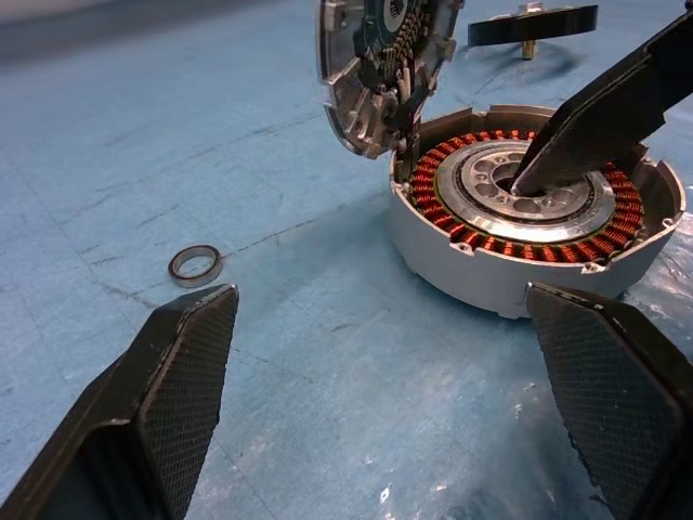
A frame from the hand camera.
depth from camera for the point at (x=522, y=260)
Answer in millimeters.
116 millimeters
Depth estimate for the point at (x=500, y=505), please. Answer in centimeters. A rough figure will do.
10 centimeters
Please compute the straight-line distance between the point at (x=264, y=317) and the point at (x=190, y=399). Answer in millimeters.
73 millimeters
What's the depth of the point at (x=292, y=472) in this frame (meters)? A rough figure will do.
0.11 meters
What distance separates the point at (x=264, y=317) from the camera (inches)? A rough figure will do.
6 inches
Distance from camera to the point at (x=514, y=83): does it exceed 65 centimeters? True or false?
false
